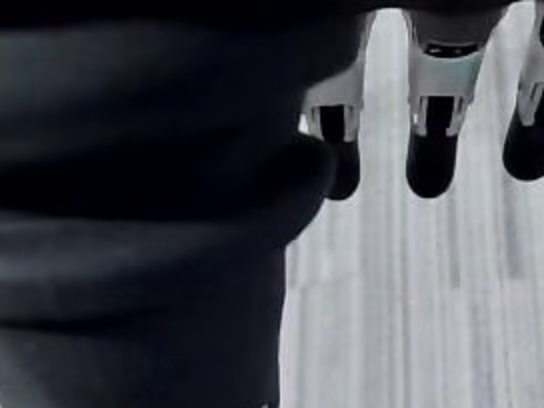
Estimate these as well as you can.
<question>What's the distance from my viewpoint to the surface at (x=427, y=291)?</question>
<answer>72.7 cm</answer>
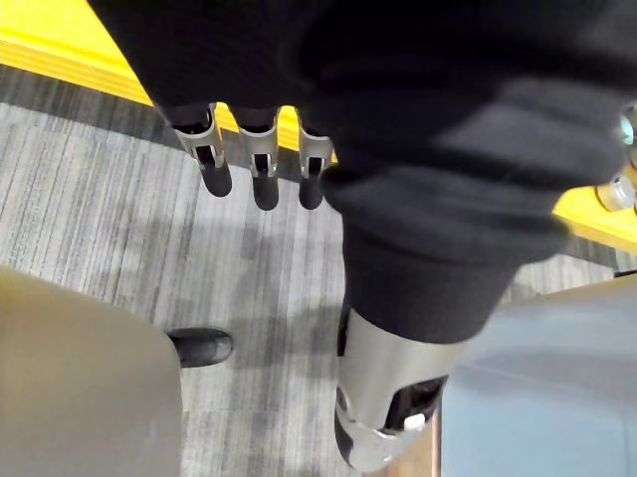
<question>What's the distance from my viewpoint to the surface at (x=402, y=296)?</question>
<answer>7.0 cm</answer>
